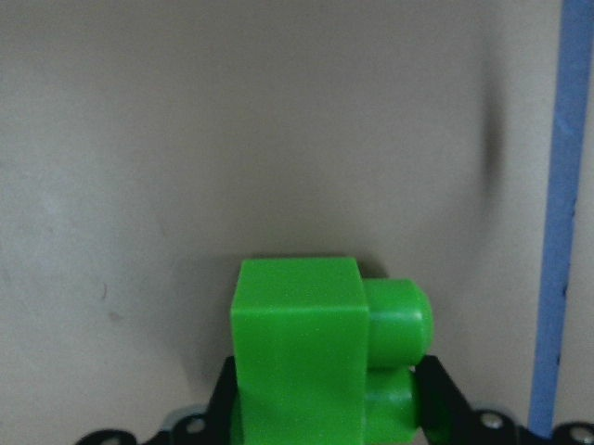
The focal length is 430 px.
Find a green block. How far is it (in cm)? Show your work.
Location: (318, 329)
Endpoints: (235, 351), (425, 351)
Apparent size = 425 − 235 = 190 px
Physical size ≈ 5.6 cm
Depth = focal length × physical size ÷ apparent size = 430 × 5.6 ÷ 190 = 12.7 cm
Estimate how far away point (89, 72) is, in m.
0.126
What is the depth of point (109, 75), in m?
0.127
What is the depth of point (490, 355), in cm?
16.3
